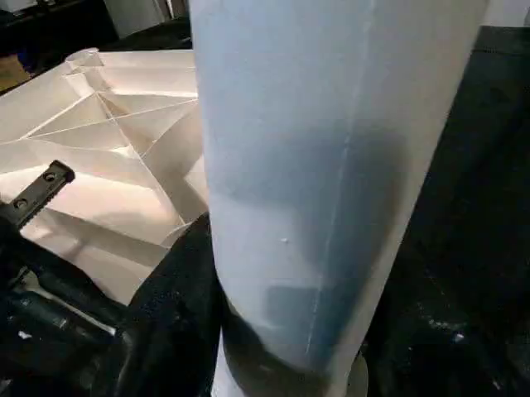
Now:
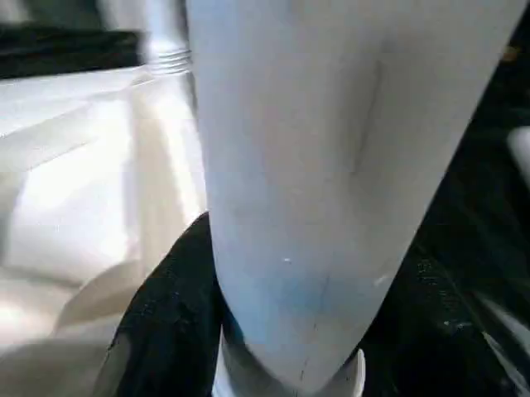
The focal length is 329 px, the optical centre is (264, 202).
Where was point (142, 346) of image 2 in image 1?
on the gripper
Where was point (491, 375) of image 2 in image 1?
on the gripper
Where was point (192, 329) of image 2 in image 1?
on the gripper
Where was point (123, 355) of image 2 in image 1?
on the gripper
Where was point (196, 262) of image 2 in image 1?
on the gripper
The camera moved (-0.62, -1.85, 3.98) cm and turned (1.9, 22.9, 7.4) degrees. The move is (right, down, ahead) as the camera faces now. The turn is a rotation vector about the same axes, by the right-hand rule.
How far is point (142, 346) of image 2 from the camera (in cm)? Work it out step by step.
In image 1: it moves with the camera, so can't triangulate
Depth by eye: about 5.3 cm
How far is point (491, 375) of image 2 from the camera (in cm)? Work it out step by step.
In image 1: it moves with the camera, so can't triangulate
Depth by eye: about 5.3 cm
